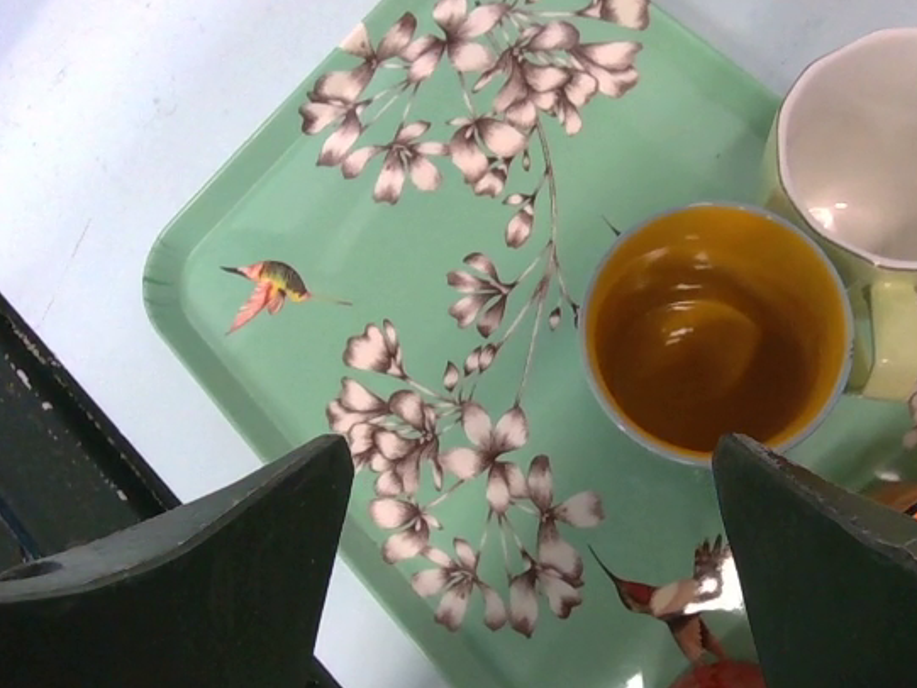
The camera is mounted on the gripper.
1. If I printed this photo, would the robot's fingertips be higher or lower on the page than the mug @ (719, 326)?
lower
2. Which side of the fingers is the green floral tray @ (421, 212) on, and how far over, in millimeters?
left 61 millimeters
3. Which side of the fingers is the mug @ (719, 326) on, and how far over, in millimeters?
right 87 millimeters
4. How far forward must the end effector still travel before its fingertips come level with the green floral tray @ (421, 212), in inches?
~8.3 inches
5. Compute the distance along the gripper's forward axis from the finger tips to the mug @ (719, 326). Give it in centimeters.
~13.3 centimeters
